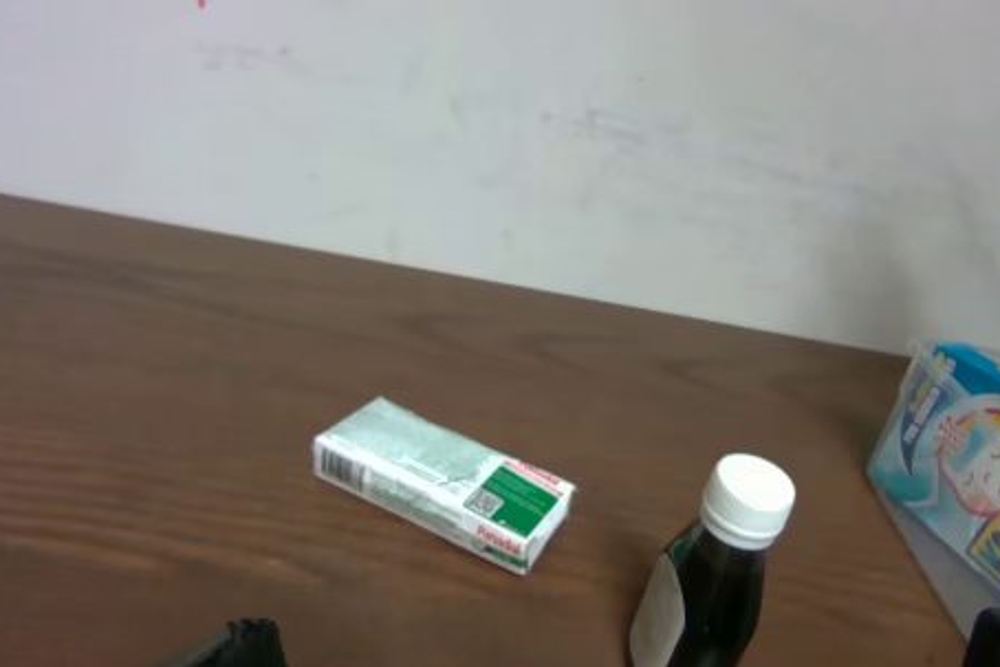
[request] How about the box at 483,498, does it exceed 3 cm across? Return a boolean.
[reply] true
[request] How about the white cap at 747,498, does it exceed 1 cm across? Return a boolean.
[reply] true
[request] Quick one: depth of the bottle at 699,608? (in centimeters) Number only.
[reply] 26.1
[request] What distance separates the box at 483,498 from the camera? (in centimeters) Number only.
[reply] 33.5
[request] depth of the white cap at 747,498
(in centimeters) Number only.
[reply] 24.3
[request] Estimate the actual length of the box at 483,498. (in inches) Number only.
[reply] 4.8
